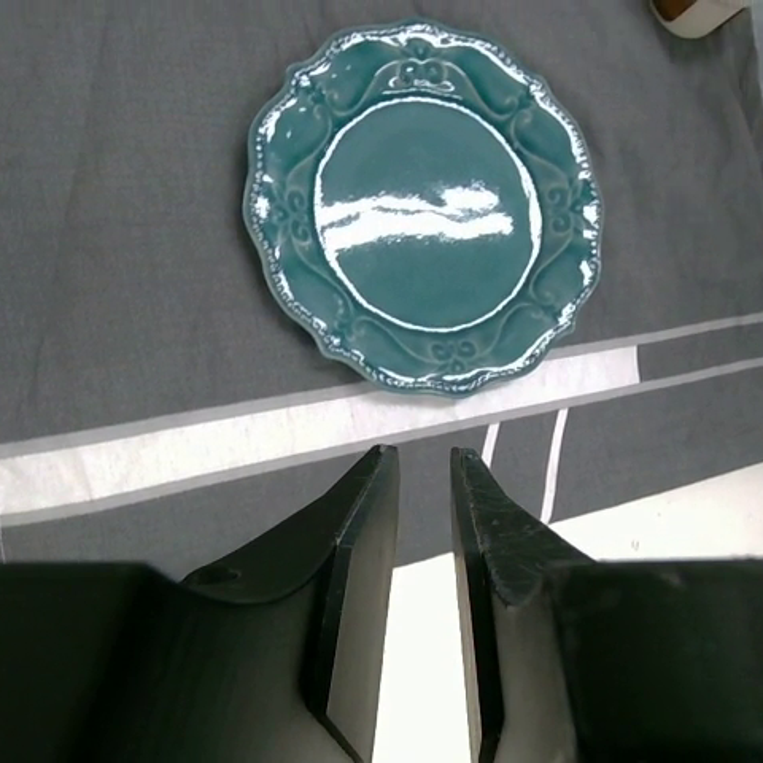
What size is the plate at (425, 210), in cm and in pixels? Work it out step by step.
Physical span ≈ 20.3 cm
Edges: (358, 29), (489, 382)
Span in the image = √((489 - 358)² + (382 - 29)²) = 377 px
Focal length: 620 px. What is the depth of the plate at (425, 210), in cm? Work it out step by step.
Depth = focal length × physical span / span in the image = 620 × 20.3 / 377 = 33.4 cm
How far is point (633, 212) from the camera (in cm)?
40.2
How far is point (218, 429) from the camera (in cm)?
31.2
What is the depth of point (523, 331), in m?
0.362
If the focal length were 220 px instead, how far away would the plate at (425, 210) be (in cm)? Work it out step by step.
Depth = focal length × physical span / span in the image = 220 × 20.3 / 377 = 11.8 cm
